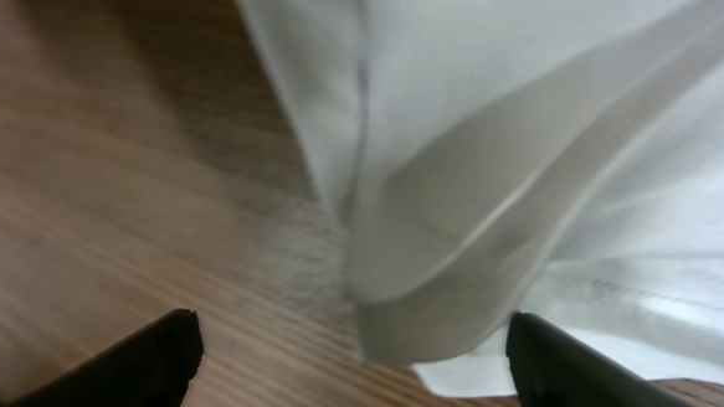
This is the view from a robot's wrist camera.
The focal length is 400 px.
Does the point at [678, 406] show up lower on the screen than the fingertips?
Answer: yes
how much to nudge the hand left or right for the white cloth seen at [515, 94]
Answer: 4.0 centimetres to the right
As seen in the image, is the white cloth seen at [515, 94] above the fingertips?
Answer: yes
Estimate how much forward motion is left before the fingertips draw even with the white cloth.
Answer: 2.8 centimetres
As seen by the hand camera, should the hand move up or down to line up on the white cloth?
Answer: up
